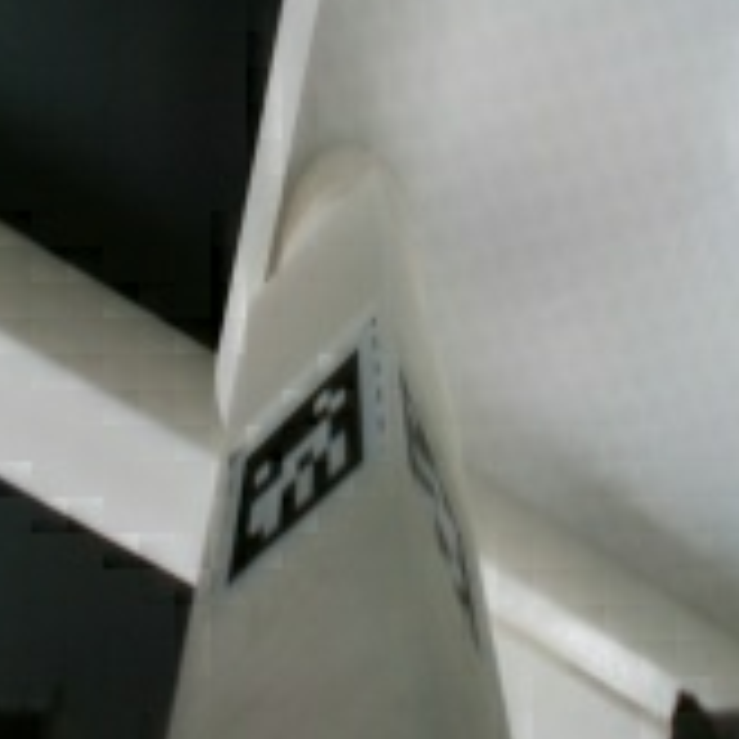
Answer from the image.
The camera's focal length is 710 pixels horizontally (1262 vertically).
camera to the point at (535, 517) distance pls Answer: about 194 mm
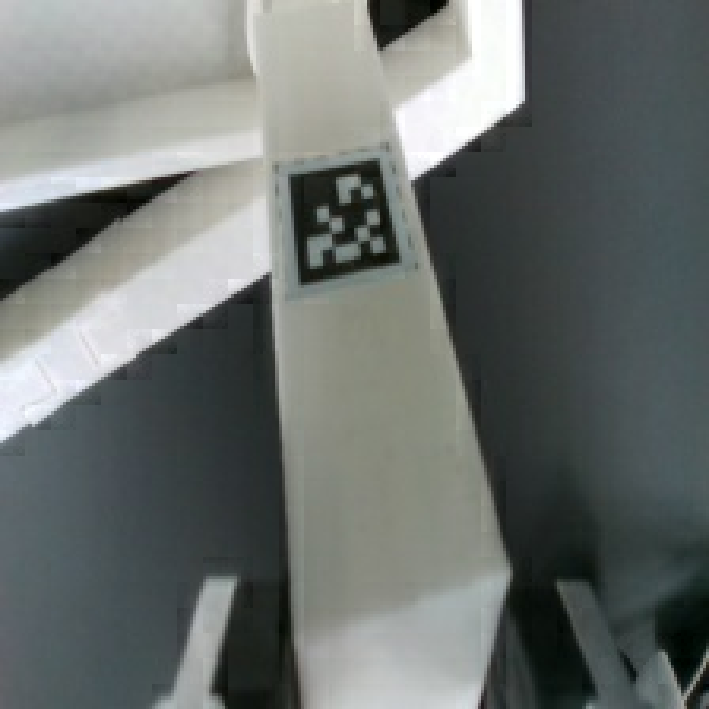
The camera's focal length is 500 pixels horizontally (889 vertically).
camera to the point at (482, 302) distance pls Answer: about 281 mm
